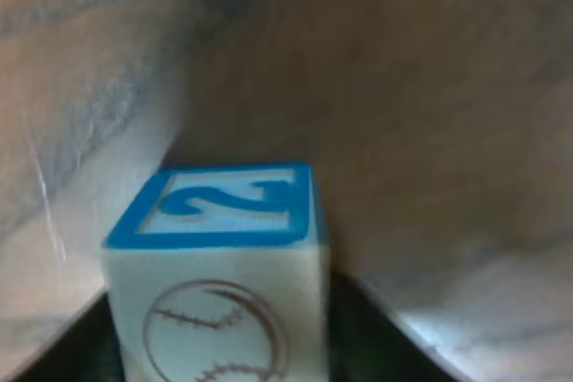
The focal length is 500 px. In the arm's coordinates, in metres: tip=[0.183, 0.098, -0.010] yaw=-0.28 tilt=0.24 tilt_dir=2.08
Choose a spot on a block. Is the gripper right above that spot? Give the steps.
Block: pixel (217, 256)
Spot straight below the gripper: (225, 311)
Offset right in the image ≈ 0.003 m
Offset up in the image ≈ 0.024 m
Image right, in the arm's axes = (cos(yaw), sin(yaw)) = (cos(-0.28), sin(-0.28)) = (0.961, -0.276)
Image up, in the arm's axes = (-sin(yaw), cos(yaw)) = (0.276, 0.961)
Move = offset right * image right + offset up * image up = 0.003 * (0.961, -0.276) + 0.024 * (0.276, 0.961) = (0.010, 0.022) m
New position = tip + move = (0.183, 0.098) + (0.010, 0.022) = (0.193, 0.120) m
Distance to move = sqrt(0.010^2 + 0.022^2) = 0.024 m
Lined up (within 0.02 m)? 0.024 >= 0.02, so no
